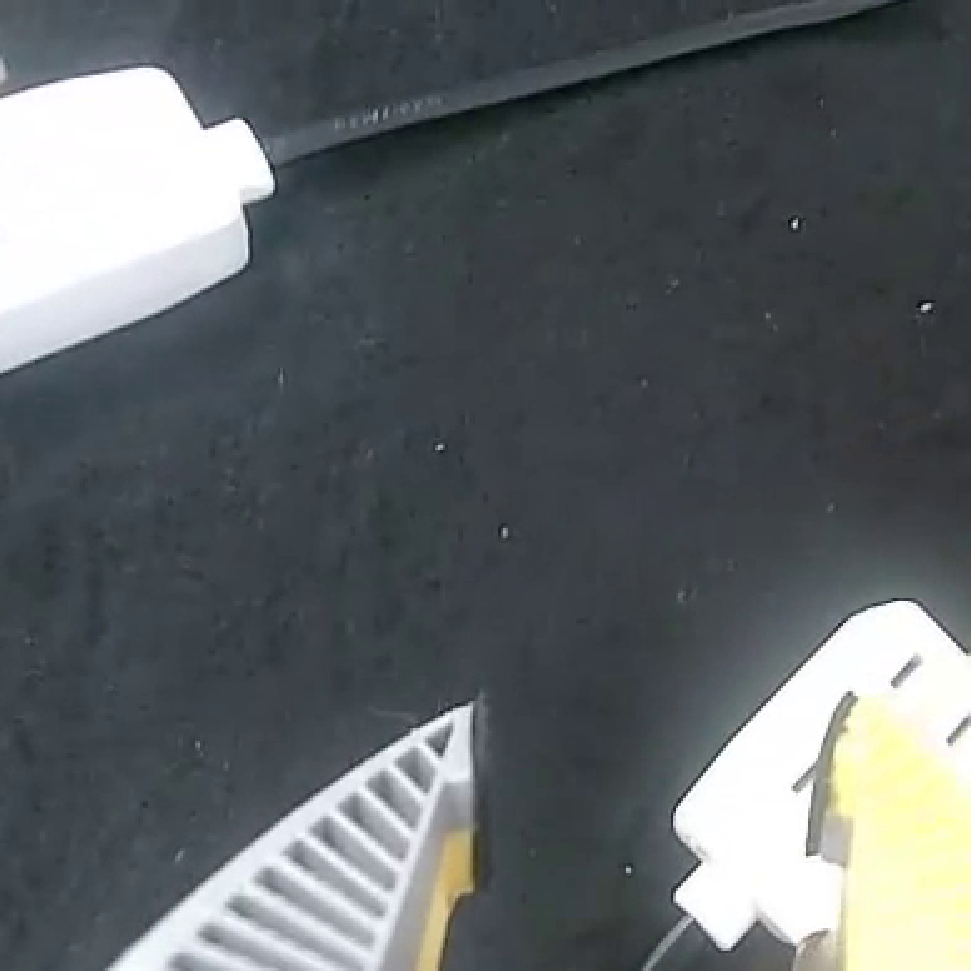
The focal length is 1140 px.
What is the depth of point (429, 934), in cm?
10.3
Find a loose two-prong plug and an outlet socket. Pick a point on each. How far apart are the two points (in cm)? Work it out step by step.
Loose two-prong plug: at (48, 208), depth ≈ 16.7 cm
Outlet socket: at (772, 757), depth ≈ 16.7 cm
Offset across the image ≈ 13.3 cm
Depth offset = 16.7 − 16.7 = 0.0 cm
Distance = √(offset across the image² + depth offset²) = √(13.3² + 0.0²) = 13.3 cm
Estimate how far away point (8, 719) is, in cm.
16.7
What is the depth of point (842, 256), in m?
0.211
